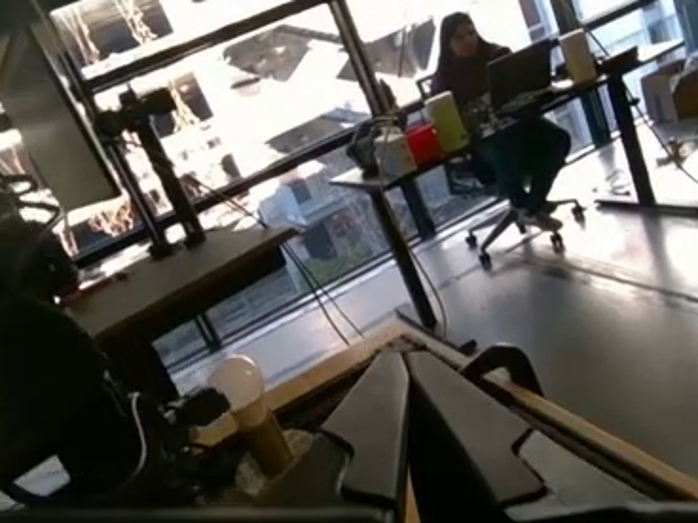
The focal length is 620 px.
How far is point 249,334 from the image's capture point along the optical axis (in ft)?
12.099

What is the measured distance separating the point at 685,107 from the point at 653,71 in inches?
13.32

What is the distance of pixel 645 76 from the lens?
434.9 centimetres

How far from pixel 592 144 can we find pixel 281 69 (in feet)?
7.371

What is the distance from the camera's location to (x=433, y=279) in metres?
3.539

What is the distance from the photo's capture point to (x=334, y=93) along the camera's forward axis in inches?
149.07

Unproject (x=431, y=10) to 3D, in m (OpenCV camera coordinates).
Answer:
(0.531, -1.608, 3.943)

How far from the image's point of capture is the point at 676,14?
4669 millimetres

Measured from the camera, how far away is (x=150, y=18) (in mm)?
3402

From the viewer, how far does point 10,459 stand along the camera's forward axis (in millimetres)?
915

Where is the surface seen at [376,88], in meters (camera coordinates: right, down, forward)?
(0.175, -1.081, 3.848)

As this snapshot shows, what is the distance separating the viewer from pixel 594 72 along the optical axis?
266.2cm

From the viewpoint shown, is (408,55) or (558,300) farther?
(408,55)

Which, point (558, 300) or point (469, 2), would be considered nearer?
point (558, 300)

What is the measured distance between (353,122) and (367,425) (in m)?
3.874

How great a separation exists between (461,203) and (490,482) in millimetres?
4003

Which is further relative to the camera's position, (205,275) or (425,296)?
(425,296)
